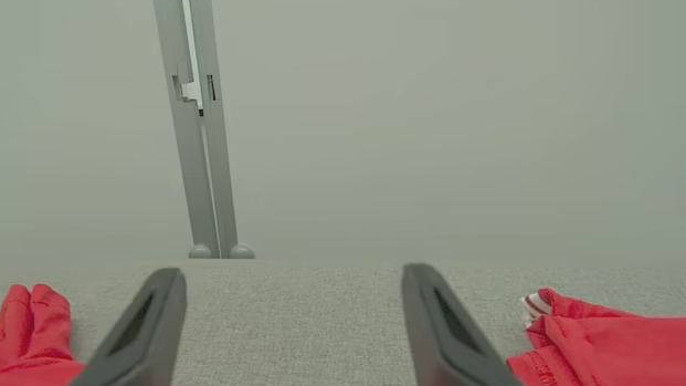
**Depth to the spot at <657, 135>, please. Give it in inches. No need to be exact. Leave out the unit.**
30

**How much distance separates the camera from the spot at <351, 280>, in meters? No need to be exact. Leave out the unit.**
0.47

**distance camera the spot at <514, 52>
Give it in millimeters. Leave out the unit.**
736

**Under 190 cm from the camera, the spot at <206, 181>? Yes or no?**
yes

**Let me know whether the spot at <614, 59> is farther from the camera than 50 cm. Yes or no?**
yes

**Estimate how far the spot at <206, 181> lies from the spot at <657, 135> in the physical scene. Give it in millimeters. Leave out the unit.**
617

